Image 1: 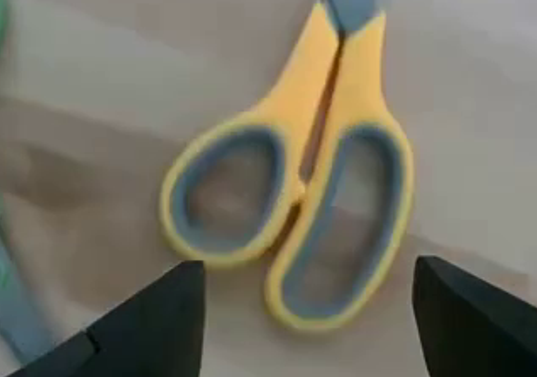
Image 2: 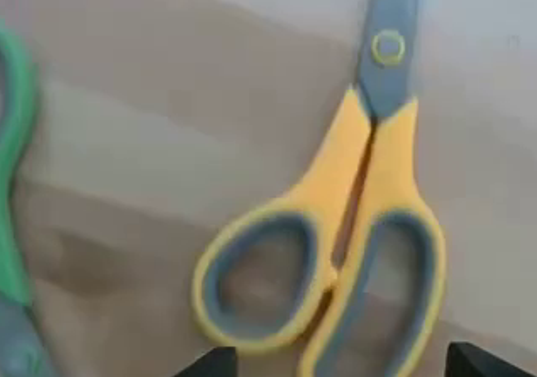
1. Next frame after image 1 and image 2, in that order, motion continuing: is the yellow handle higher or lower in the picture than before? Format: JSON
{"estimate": "lower"}
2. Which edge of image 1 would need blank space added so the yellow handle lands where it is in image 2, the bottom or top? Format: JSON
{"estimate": "top"}
